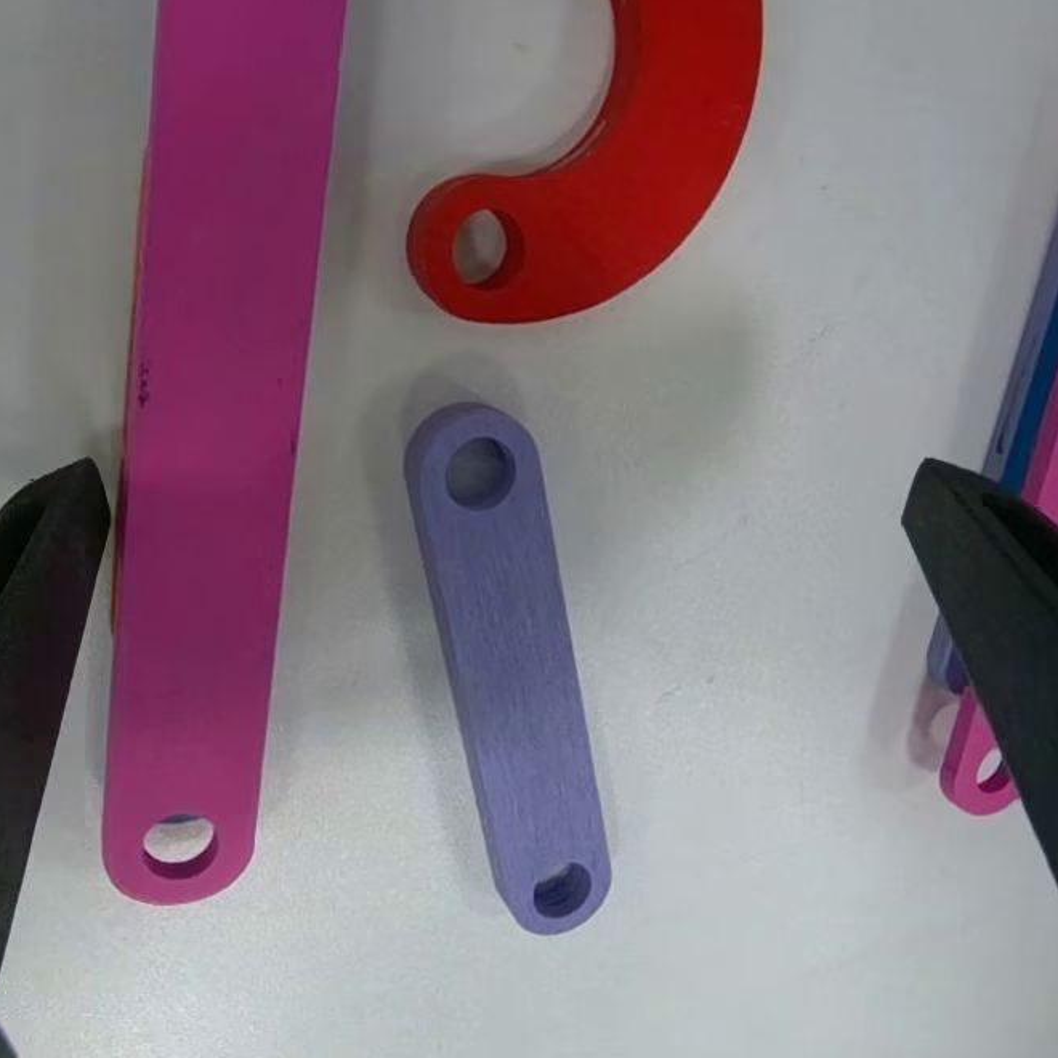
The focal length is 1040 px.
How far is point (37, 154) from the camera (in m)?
0.116
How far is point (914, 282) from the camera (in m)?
0.162
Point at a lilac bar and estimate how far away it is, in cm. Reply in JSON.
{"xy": [508, 667], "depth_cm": 14.9}
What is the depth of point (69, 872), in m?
0.143
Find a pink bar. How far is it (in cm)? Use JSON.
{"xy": [222, 433], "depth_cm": 12.4}
